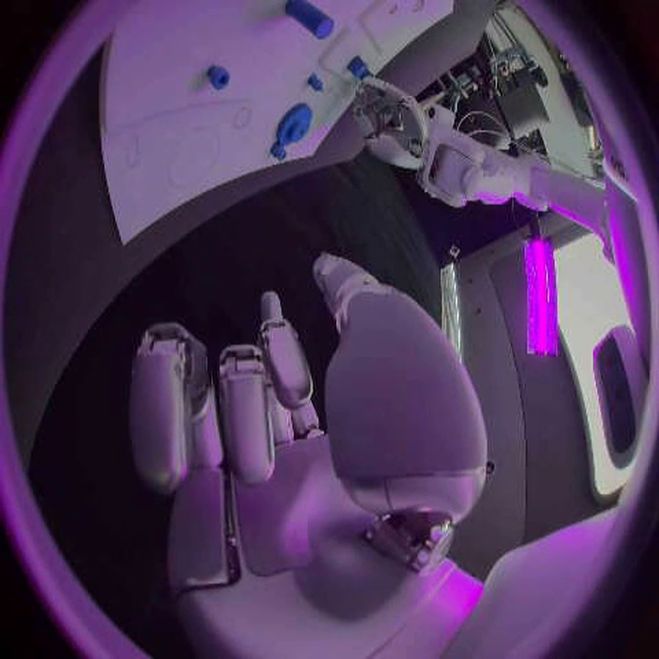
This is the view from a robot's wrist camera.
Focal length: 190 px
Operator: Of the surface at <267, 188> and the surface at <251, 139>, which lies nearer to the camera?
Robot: It looks like the surface at <251, 139> is nearer.
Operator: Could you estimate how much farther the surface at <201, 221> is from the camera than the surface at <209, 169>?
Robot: Around 8.0 cm deeper.
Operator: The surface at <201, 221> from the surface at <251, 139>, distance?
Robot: Close to 13.9 cm.
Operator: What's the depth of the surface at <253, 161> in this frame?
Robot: Approximately 22.2 cm.
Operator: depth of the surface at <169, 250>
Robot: It's roughly 21.0 cm from the lens.
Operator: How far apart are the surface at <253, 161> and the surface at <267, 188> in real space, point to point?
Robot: approx 14.0 cm
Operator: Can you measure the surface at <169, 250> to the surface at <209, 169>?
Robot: Close to 12.1 cm.
